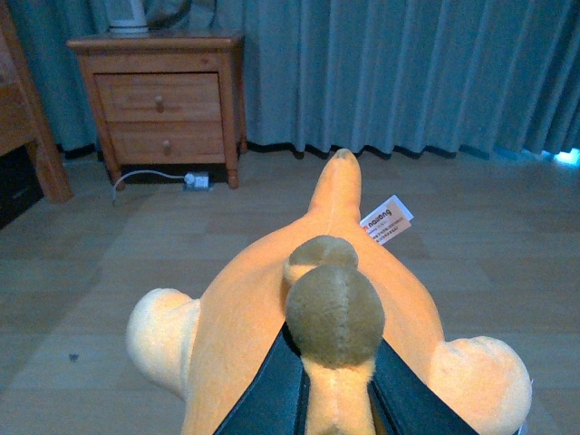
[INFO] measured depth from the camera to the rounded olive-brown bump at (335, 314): 0.070 meters.
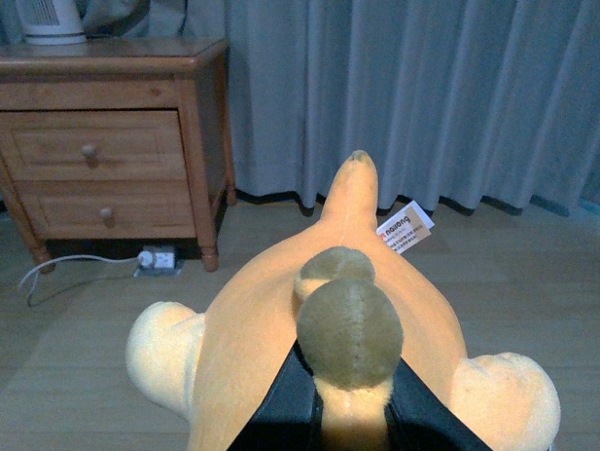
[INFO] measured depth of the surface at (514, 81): 1.019 meters.
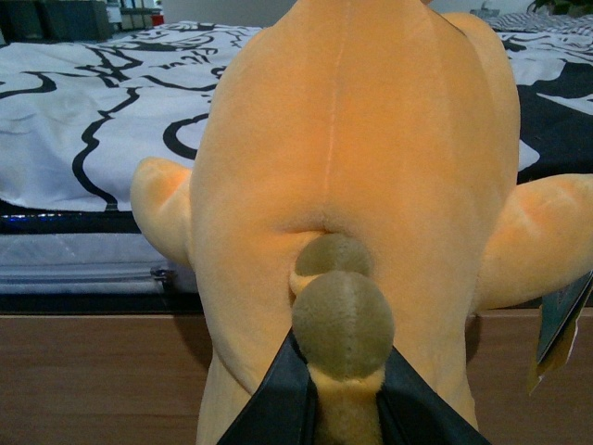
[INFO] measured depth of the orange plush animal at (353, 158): 0.095 meters.
